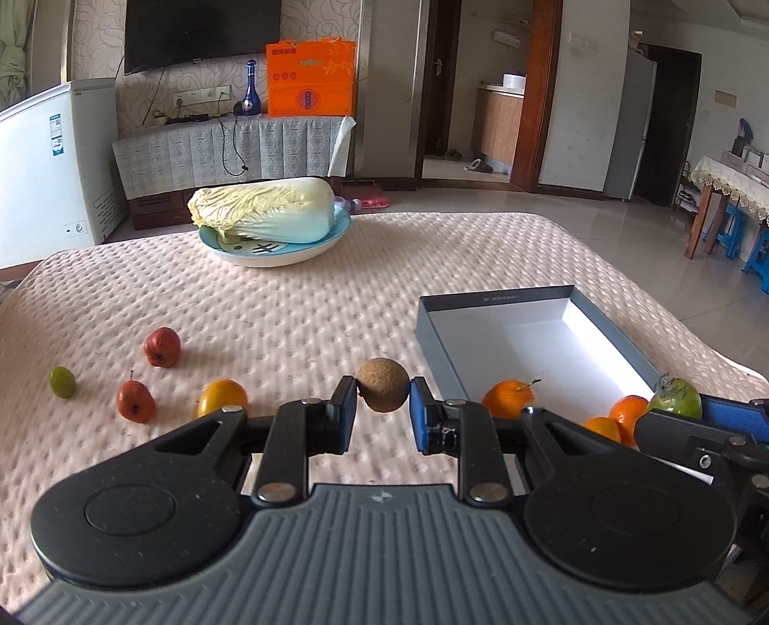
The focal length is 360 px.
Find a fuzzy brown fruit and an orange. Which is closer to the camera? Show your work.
Fuzzy brown fruit: pixel (383, 381), depth ≈ 14.2 cm
Orange: pixel (604, 424), depth ≈ 20.2 cm
Comparison: 14.2 < 20.2
Closer to the camera: fuzzy brown fruit
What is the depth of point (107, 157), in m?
1.351
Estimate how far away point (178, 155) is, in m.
1.420
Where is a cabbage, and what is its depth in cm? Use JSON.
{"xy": [294, 209], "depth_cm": 41.0}
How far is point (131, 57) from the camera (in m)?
1.261
